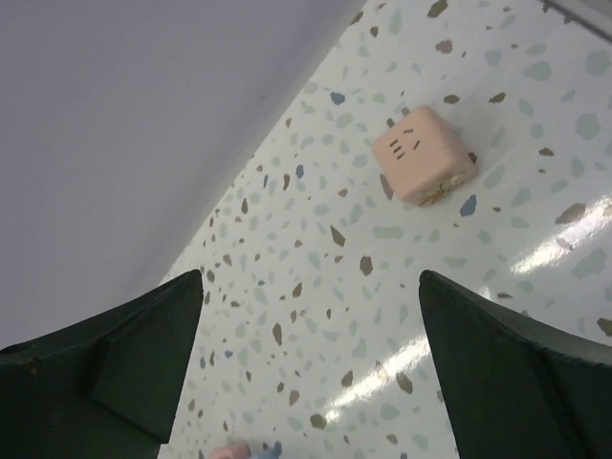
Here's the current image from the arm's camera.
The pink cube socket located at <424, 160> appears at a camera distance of 28.2 cm.
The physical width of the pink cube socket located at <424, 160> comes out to 6.0 cm.
